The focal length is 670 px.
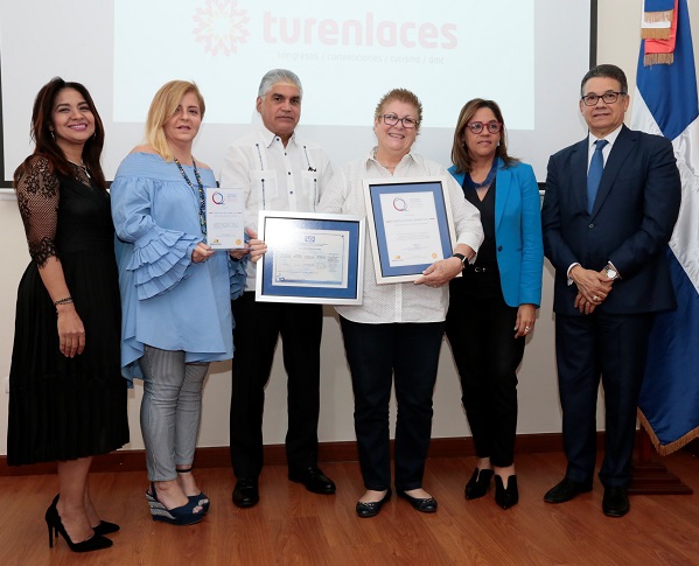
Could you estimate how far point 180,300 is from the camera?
2.52 m

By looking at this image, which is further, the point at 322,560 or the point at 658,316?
the point at 658,316

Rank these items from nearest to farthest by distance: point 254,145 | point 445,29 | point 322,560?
point 322,560
point 254,145
point 445,29

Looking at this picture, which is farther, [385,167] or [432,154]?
[432,154]

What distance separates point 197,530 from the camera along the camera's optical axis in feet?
8.66

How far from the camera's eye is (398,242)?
2.62 meters

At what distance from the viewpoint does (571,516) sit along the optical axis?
2.76 meters

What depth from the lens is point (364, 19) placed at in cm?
345

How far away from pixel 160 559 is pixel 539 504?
158 centimetres

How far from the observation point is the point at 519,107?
11.9ft

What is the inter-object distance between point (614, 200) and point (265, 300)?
1.49m

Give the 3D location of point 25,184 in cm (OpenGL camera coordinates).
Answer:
(-110, 33, -226)

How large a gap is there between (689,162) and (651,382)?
1037 mm

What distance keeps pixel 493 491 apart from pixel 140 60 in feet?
8.69

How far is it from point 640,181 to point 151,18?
2393 mm

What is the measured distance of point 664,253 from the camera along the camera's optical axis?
283 centimetres

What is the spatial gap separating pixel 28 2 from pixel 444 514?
302 centimetres

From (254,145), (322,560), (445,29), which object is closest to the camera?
(322,560)

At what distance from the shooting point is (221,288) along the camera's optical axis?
8.65ft

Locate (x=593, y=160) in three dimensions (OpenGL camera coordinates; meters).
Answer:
(1.04, 0.52, -2.86)

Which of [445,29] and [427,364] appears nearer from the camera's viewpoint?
[427,364]

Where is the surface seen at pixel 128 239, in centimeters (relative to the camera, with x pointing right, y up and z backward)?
(-80, 16, -242)

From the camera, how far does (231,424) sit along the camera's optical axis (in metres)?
3.00
